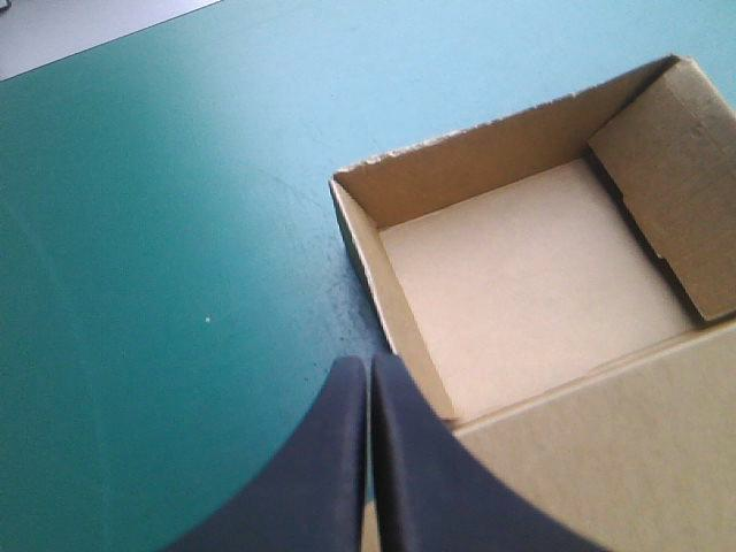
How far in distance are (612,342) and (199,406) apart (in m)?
0.301

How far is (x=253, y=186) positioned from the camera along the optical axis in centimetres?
49.7

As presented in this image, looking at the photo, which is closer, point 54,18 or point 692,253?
point 692,253

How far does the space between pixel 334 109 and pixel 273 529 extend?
1.612ft

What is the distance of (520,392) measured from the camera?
1.302 feet

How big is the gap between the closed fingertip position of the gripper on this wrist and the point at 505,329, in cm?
31.4

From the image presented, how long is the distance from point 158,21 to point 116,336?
33.5 centimetres

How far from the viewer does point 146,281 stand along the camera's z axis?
46.6 cm

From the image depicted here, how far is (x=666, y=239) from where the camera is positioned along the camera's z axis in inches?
15.90

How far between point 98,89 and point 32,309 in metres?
0.226

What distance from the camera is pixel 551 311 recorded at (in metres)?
0.418

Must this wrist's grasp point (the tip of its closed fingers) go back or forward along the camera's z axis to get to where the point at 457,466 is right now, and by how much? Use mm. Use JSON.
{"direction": "back", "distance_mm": 44}

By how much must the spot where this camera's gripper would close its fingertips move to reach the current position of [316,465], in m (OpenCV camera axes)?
(-0.008, -0.002, -0.043)

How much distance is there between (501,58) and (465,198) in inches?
6.81

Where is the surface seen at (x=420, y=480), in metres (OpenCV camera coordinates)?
(0.007, 0.029, 0.072)

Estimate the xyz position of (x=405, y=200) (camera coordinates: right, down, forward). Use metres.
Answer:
(0.030, -0.034, 0.413)

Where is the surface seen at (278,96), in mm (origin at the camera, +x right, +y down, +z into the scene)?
(-80, -143, 538)

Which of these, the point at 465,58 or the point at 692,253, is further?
the point at 465,58

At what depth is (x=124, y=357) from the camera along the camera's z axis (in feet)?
1.445

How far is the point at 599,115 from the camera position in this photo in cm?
39.5

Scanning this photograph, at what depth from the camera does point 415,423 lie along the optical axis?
0.288 feet

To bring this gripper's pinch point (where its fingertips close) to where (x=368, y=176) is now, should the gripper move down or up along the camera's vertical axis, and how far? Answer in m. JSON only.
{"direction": "up", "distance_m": 0.076}

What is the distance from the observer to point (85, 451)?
1.356 feet

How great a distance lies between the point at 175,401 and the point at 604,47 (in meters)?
0.485
